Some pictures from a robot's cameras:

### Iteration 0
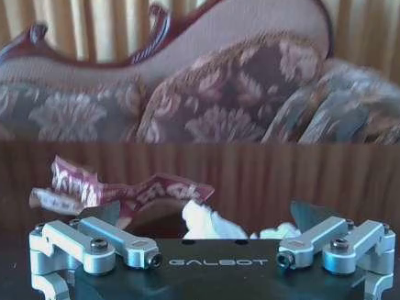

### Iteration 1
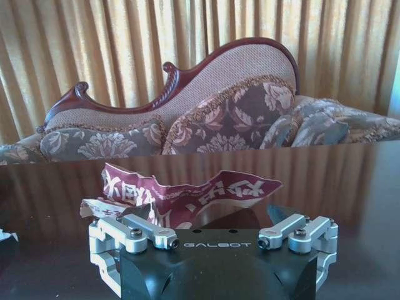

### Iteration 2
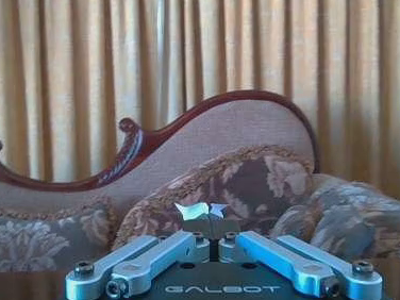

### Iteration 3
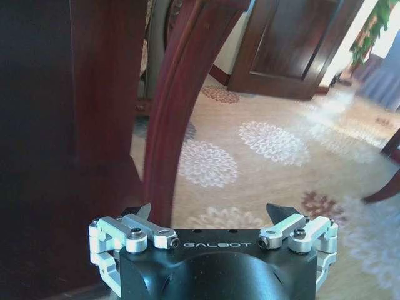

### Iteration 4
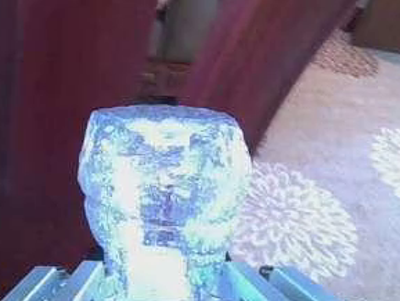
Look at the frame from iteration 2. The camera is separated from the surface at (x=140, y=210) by 1.5 m.
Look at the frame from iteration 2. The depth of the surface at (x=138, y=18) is 2.2 m.
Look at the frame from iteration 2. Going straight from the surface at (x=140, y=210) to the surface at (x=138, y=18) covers 1.2 m.
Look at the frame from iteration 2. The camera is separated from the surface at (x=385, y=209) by 1.2 m.
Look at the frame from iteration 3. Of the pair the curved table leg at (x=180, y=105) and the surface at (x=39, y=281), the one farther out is the surface at (x=39, y=281).
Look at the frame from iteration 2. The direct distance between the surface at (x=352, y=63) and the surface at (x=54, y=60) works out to 1.7 m.
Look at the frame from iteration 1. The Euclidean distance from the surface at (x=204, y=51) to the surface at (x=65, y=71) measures 1.2 m.
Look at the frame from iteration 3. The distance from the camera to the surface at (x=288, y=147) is 1.4 m.
